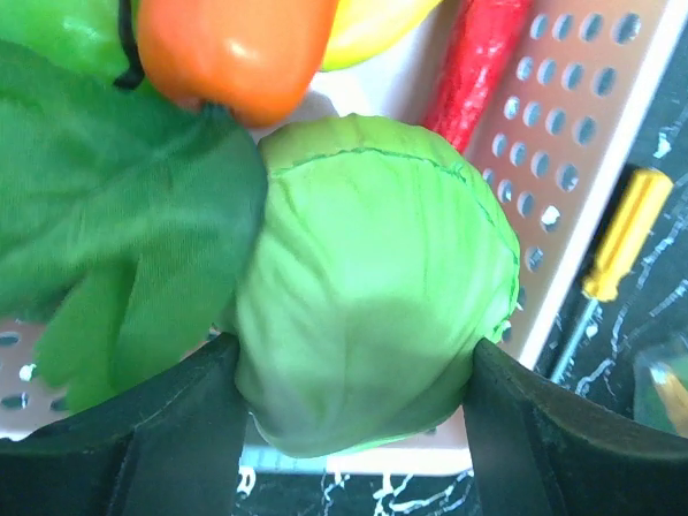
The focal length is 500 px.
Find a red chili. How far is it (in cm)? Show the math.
Location: (478, 58)
Opposite edges: (447, 57), (500, 78)
Size in pixels = √((500 − 447)² + (78 − 57)²) = 57 px
Real size ≈ 2.1 cm
Depth = focal length × real size ÷ size in pixels = 500 × 2.1 ÷ 57 = 18.4 cm
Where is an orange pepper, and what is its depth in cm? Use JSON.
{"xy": [230, 52], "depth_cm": 10.5}
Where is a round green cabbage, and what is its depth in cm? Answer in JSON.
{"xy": [374, 288], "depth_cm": 10.9}
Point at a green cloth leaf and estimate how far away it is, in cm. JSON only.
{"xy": [23, 197], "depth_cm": 10.0}
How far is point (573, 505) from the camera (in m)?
0.05
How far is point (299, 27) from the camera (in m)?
0.11
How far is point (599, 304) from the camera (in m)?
0.28
